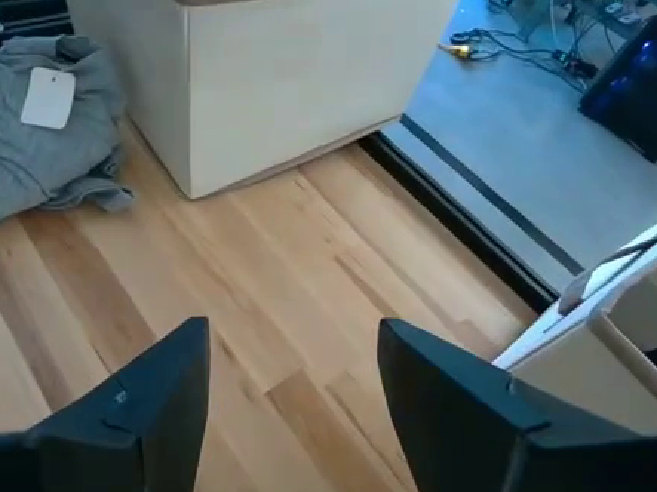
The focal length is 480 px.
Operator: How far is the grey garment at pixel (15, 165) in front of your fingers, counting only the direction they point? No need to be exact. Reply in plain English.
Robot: 28 centimetres in the pointing direction.
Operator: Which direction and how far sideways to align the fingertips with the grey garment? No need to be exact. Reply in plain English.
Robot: That's 20 centimetres left.
